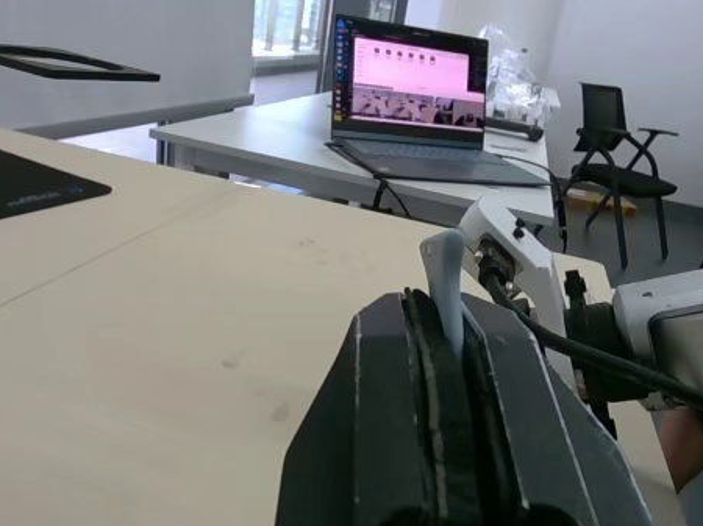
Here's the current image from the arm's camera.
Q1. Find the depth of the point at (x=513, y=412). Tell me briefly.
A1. Roughly 6.3cm.

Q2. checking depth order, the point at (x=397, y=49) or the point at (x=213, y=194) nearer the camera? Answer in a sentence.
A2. The point at (x=213, y=194) is the nearer one.

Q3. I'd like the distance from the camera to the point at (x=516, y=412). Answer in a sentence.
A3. It's 6.3cm away.

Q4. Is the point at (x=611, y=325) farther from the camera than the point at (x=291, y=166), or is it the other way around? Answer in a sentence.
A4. I'd go with the point at (x=291, y=166).

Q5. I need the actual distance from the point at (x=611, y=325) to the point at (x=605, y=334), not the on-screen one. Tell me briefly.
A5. 0.6cm

